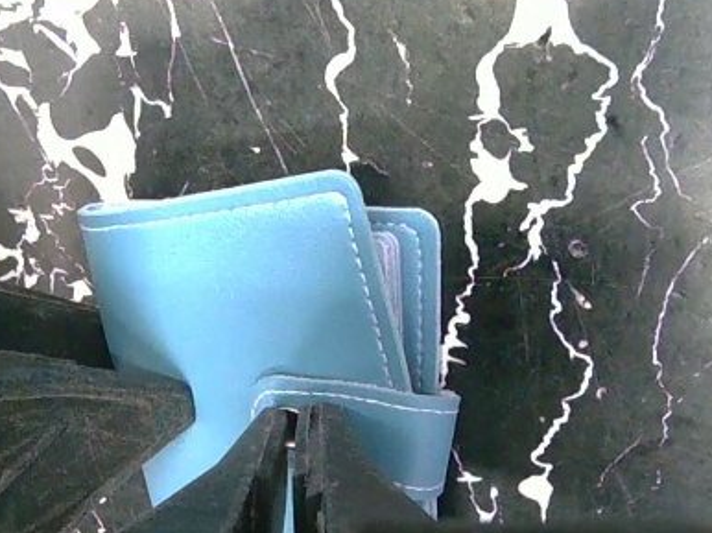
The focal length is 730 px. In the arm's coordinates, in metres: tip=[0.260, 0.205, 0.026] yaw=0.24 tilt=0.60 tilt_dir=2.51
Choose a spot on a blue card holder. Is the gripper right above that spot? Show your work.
Blue card holder: pixel (251, 292)
Going straight down, the gripper lands at: (296, 414)
Offset right in the image ≈ -0.012 m
Offset up in the image ≈ 0.024 m
Image right, in the arm's axes = (cos(yaw), sin(yaw)) = (cos(0.24), sin(0.24)) = (0.971, 0.238)
Image up, in the arm's axes = (-sin(yaw), cos(yaw)) = (-0.238, 0.971)
Move = offset right × image right + offset up × image up = -0.012 × (0.971, 0.238) + 0.024 × (-0.238, 0.971) = (-0.017, 0.020) m
New position = tip + move = (0.260, 0.205) + (-0.017, 0.020) = (0.243, 0.225) m
Length of the move = √((-0.017)² + 0.020²) = 0.026 m
Lined up (within 0.02 m)? 0.026 ≥ 0.02, so no
